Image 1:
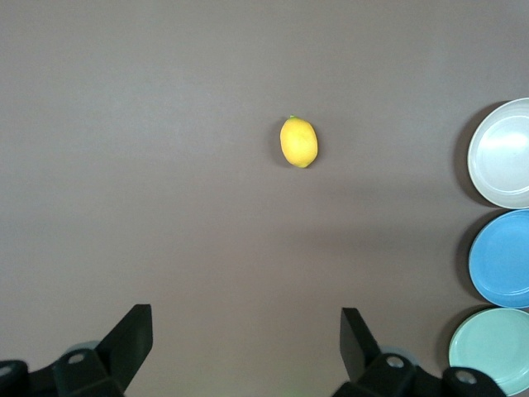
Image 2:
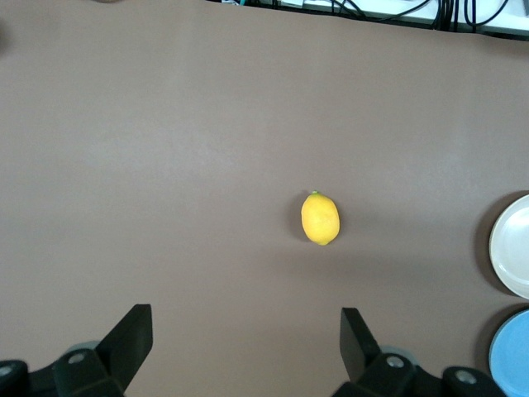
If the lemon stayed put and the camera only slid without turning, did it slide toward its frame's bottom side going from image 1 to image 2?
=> no
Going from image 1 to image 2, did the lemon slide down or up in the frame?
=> down
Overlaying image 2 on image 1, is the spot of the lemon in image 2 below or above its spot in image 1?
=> below
